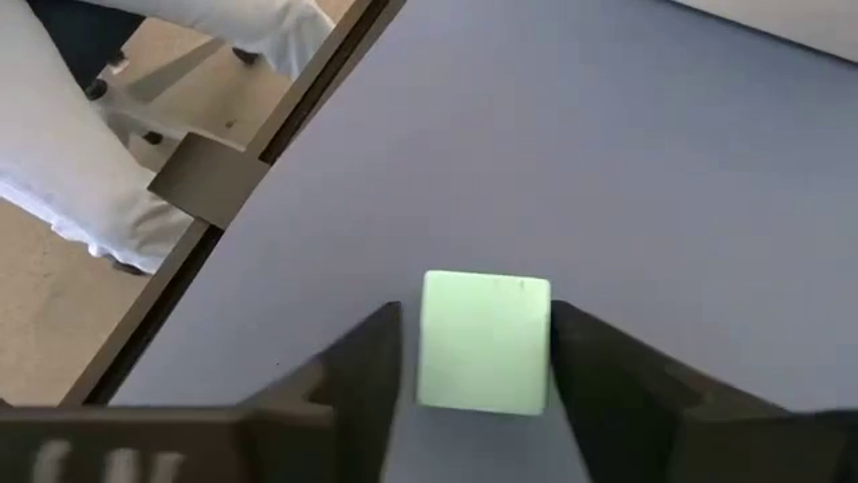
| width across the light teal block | 2.9 centimetres. |
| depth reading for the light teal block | 10.0 centimetres. |
